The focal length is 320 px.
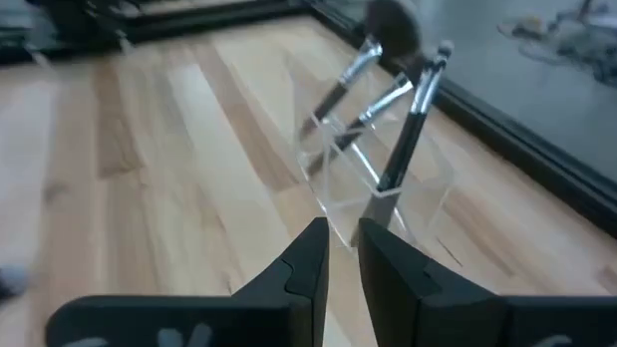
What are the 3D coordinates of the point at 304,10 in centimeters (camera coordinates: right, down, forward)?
(-0.7, -28.9, 57.5)

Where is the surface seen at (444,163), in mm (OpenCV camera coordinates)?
(130, -10, 310)

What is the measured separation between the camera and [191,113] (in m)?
0.363

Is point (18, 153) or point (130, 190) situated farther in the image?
point (18, 153)

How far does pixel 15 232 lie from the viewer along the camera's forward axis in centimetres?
24.8

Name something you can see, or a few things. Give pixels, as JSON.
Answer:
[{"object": "holder", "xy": [376, 176]}]

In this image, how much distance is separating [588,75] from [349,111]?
8.490 ft

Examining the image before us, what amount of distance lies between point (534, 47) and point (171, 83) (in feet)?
9.394

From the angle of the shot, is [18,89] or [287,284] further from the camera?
[18,89]

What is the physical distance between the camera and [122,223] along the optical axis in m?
0.256

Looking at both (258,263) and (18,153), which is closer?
(258,263)

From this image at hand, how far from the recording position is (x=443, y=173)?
11.82 inches

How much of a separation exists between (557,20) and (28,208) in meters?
3.678

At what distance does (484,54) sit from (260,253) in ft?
8.697

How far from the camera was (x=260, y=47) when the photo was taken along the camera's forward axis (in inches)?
19.12

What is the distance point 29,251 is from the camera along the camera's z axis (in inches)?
9.31

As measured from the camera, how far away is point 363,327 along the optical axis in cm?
20.2

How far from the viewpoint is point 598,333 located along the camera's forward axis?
0.036m
